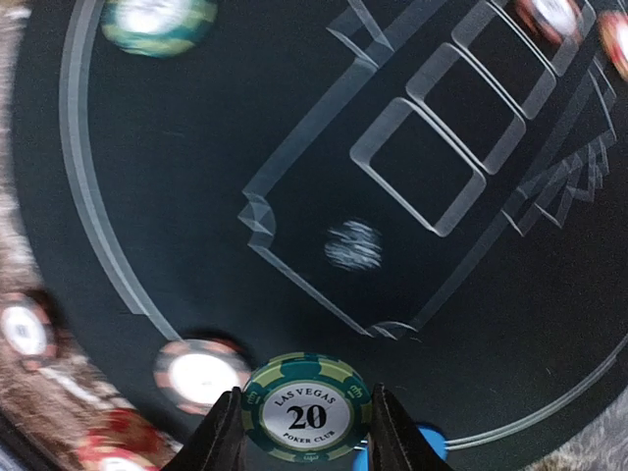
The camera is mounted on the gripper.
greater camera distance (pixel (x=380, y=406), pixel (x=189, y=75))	Pixel (x=189, y=75)
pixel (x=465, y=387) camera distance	14.2 cm
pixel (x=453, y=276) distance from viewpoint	13.3 cm
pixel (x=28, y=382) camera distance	13.8 cm
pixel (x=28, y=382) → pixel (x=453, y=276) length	23.5 cm
